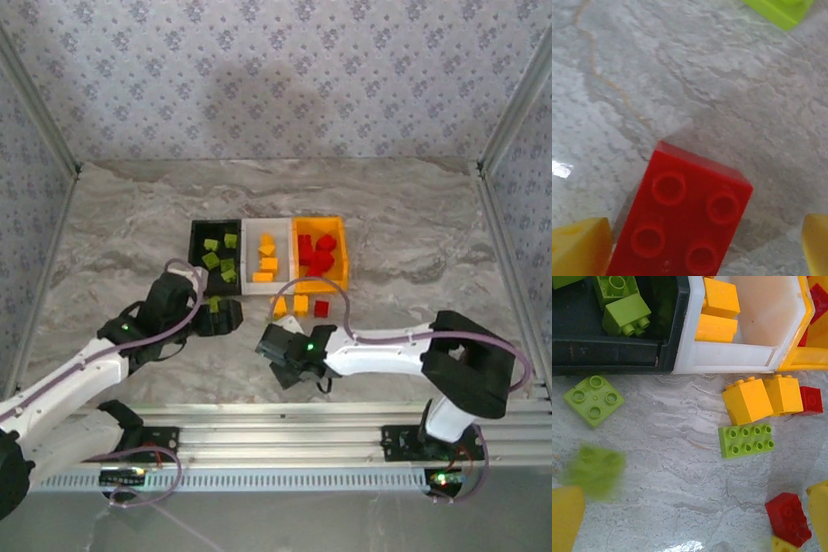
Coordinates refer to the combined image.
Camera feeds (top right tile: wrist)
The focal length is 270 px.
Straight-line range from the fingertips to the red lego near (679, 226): 0.02 meters.
